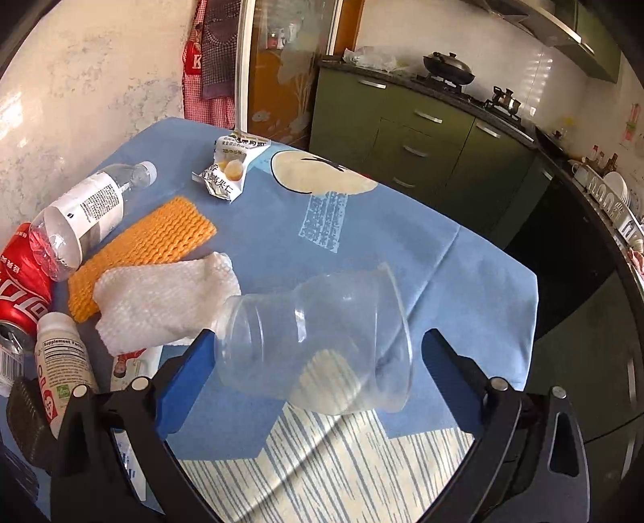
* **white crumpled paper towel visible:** yep
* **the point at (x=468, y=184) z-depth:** 1157 mm
